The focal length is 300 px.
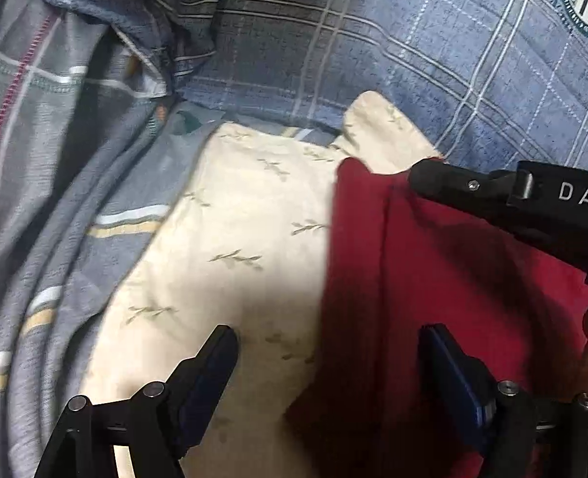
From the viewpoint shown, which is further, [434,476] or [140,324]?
[140,324]

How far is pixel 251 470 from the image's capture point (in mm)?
86

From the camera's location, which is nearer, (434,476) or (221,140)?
(434,476)

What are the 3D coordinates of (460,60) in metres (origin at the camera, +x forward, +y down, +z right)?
(0.197, -0.160, 0.140)

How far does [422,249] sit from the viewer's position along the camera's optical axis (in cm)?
14.1

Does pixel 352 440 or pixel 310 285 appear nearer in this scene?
pixel 352 440

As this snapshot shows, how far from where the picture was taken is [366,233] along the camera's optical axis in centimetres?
14.8

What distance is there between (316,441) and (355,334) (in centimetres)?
4.7

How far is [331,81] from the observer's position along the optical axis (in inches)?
9.07

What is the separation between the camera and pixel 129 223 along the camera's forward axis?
5.79 inches

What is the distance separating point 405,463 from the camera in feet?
0.260

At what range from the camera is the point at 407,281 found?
0.130m

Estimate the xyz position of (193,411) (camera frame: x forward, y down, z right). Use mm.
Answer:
(71, 48, -30)

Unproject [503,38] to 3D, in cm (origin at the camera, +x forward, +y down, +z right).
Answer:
(17.6, -19.0, 18.4)

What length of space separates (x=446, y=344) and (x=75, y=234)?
0.181 m

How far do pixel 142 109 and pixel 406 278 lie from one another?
0.762 ft

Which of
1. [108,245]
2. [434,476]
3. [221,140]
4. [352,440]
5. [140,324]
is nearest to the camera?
[434,476]

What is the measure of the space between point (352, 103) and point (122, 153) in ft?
0.617

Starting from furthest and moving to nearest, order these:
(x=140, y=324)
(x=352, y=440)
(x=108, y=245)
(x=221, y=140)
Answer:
1. (x=221, y=140)
2. (x=108, y=245)
3. (x=140, y=324)
4. (x=352, y=440)

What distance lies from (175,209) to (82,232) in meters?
0.057

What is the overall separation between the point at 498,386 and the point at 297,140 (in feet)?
0.705

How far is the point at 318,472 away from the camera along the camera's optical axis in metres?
0.089

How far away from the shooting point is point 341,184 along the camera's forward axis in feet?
0.561
